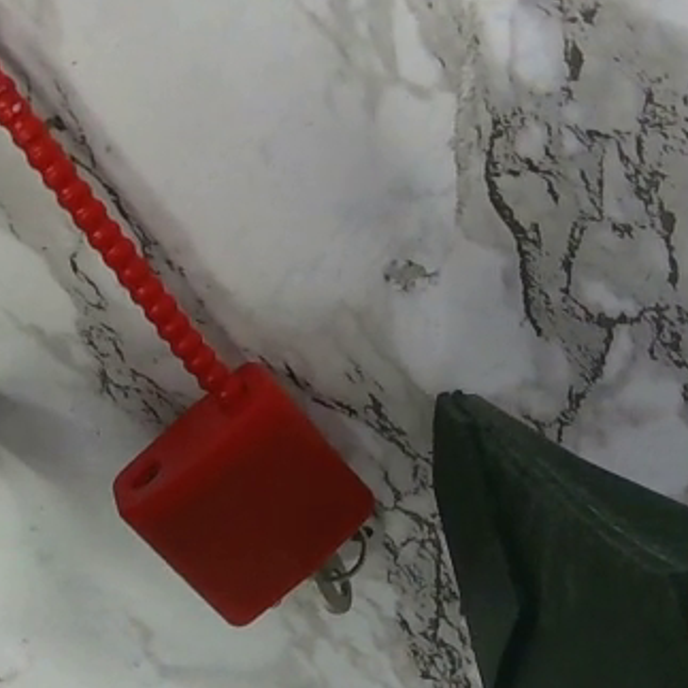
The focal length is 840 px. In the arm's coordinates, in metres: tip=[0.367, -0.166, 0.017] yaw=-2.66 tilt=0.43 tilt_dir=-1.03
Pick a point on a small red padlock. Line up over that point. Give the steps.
Small red padlock: pixel (241, 493)
Where the gripper would land: (212, 415)
Gap right in the picture ≈ 0.006 m
Gap up in the picture ≈ -0.006 m
Picture right, in the arm's axes = (cos(yaw), sin(yaw)) = (cos(-2.66), sin(-2.66)) = (-0.886, -0.463)
Picture up, in the arm's axes = (-sin(yaw), cos(yaw)) = (0.463, -0.886)
Move = gap right × picture right + gap up × picture up = 0.006 × (-0.886, -0.463) + (-0.006) × (0.463, -0.886) = (-0.008, 0.003) m
New position = tip + move = (0.367, -0.166) + (-0.008, 0.003) = (0.359, -0.163) m
Length of the move = √((-0.008)² + 0.003²) = 0.009 m
Lined up before the move (within 0.02 m)? 0.009 < 0.02, so yes
